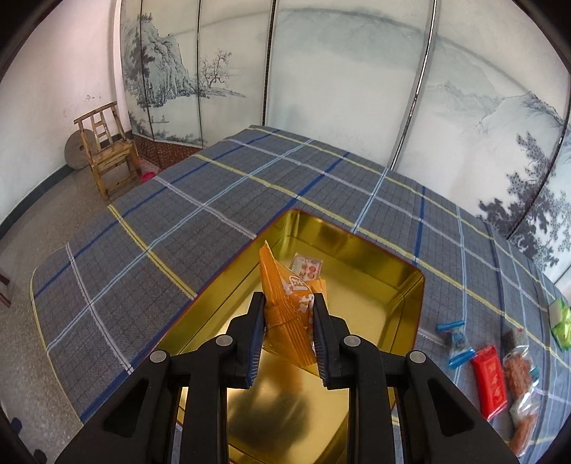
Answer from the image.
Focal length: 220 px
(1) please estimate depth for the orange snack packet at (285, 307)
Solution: 10.4 centimetres
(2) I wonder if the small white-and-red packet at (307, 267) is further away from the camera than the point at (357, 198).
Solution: no
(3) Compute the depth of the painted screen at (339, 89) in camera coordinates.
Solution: 54.2 centimetres
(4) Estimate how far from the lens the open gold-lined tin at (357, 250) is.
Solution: 24.2 centimetres
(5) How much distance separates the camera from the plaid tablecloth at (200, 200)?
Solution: 32.5 centimetres
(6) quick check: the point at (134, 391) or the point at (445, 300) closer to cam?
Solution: the point at (134, 391)
